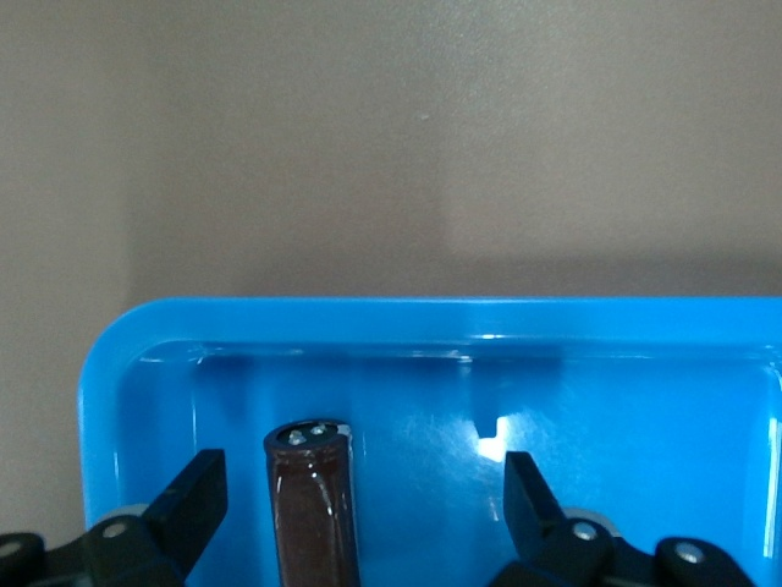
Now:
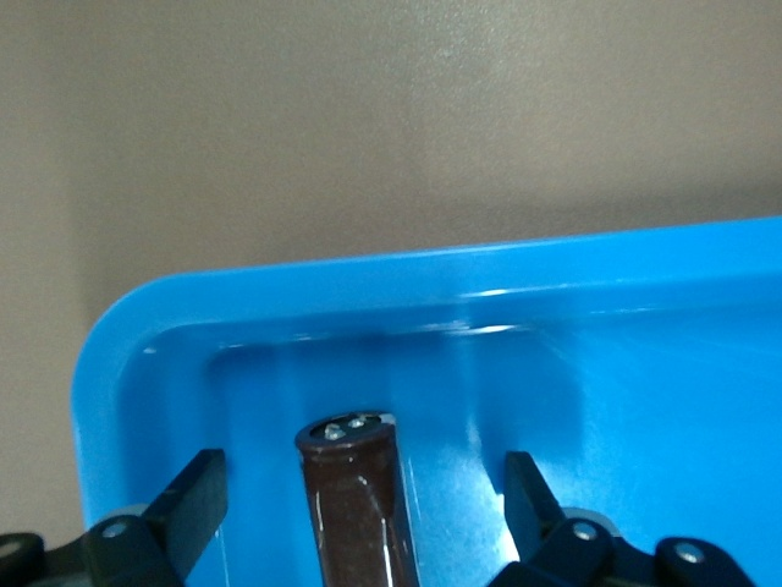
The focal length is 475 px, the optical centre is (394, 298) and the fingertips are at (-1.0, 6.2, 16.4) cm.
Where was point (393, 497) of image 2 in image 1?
[342, 497]
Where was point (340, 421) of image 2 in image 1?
[304, 427]
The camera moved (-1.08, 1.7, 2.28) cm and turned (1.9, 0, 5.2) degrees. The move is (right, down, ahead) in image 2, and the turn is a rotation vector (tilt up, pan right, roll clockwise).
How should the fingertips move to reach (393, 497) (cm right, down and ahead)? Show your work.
Same point in image 1: (342, 497)
Lens distortion: small
Corrected for the turn = (342, 497) rotated by (-1.9, 0, -5.2) degrees = (360, 520)
Parallax in x = 360 - 393 = -33 px
Pixels from centre = 360 - 394 = -34 px
Depth = (focal length × move right - pixels from centre × move ahead) / parallax = (475 × (-1.08) - (-34) × 2.28) / (-33) = (-513 - (-77.52)) / (-33) = -435.48 / (-33) = 13.2 cm
Right of the camera = (x - centre x) × depth / focal length = (393 - 394) × 13.2 / 475 = 0.0 cm
Down from the camera = (y - centre y) × depth / focal length = (497 - 298) × 13.2 / 475 = 5.5 cm
From the fingertips = (right, down, depth) - fingertips = (0.0, 5.5, 13.2) - (-1.0, 6.2, 16.4) = (1.0, -0.7, -3.2) cm
Would closing now pinch that exact spot? maybe
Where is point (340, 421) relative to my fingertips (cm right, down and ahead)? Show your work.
Same point in image 1: (304, 427)
Lens distortion: small
Corrected for the turn = (304, 427) rotated by (-1.9, 0, -5.2) degrees = (316, 452)
Parallax in y = 452 - 421 = 31 px
Pixels from centre = 452 - 298 = 154 px
Depth = (focal length × move down - pixels from centre × move ahead) / parallax = (475 × 1.7 - 154 × 2.28) / 31 = (807.5 - 351.12) / 31 = 456.38 / 31 = 14.7 cm
Right of the camera = (x - centre x) × depth / focal length = (340 - 394) × 14.7 / 475 = -1.7 cm
Down from the camera = (y - centre y) × depth / focal length = (421 - 298) × 14.7 / 475 = 3.8 cm
From the fingertips = (right, down, depth) - fingertips = (-1.7, 3.8, 14.7) - (-1.0, 6.2, 16.4) = (-0.7, -2.4, -1.7) cm
Would closing now pinch that exact spot? no
